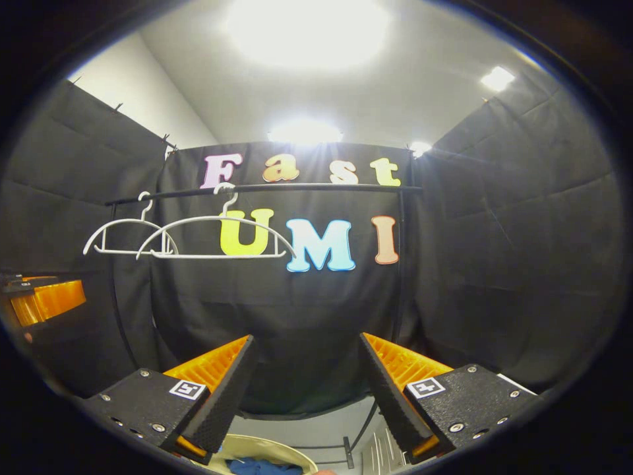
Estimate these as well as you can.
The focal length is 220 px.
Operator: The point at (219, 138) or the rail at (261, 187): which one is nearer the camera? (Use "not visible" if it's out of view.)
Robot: the rail at (261, 187)
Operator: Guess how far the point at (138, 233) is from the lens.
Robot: approximately 0.92m
